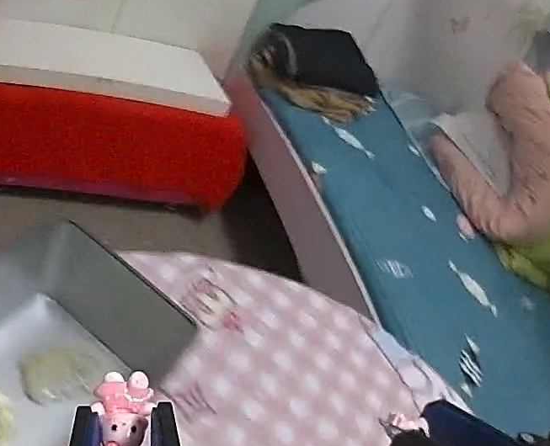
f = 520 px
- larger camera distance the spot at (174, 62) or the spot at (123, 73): the spot at (174, 62)
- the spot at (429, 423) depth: 0.20 meters
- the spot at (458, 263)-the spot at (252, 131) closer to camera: the spot at (458, 263)
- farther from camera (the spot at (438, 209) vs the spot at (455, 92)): the spot at (455, 92)
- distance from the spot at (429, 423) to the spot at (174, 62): 1.33 meters
